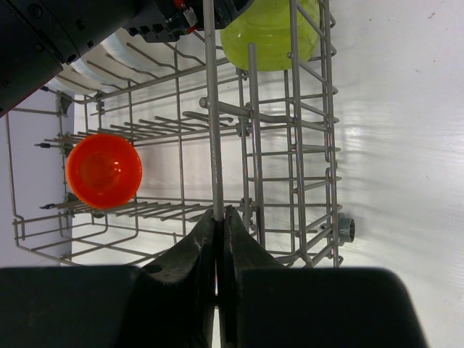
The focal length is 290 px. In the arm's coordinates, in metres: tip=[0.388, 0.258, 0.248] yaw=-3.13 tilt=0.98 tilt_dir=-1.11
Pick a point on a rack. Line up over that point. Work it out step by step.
Rack: pixel (176, 130)
Where the gripper would land: (329, 187)
Gap right in the picture ~ -0.220 m
Gap up in the picture ~ 0.082 m
Picture right, in the arm's axes = (cos(yaw), sin(yaw)) = (cos(-3.13), sin(-3.13)) = (-1.000, -0.012)
Picture up, in the arm's axes = (-sin(yaw), cos(yaw)) = (0.012, -1.000)
Move = gap right * picture right + gap up * picture up = -0.220 * (-1.000, -0.012) + 0.082 * (0.012, -1.000) = (0.221, -0.079) m
New position = tip + move = (0.388, 0.258) + (0.221, -0.079) = (0.609, 0.179) m
Length of the move = sqrt(0.221**2 + (-0.079)**2) = 0.235 m
Lined up before the move (within 0.02 m)? 0.235 >= 0.02, so no
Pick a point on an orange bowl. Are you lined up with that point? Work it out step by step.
Orange bowl: pixel (104, 166)
Where the gripper would land: (329, 187)
Gap right in the picture ~ -0.321 m
Gap up in the picture ~ 0.029 m
Picture right, in the arm's axes = (cos(yaw), sin(yaw)) = (cos(-3.13), sin(-3.13)) = (-1.000, -0.012)
Picture up, in the arm's axes = (-sin(yaw), cos(yaw)) = (0.012, -1.000)
Move = gap right * picture right + gap up * picture up = -0.321 * (-1.000, -0.012) + 0.029 * (0.012, -1.000) = (0.321, -0.025) m
New position = tip + move = (0.388, 0.258) + (0.321, -0.025) = (0.709, 0.233) m
Length of the move = sqrt(0.321**2 + (-0.025)**2) = 0.322 m
Lined up (within 0.02 m)? 0.322 >= 0.02, so no
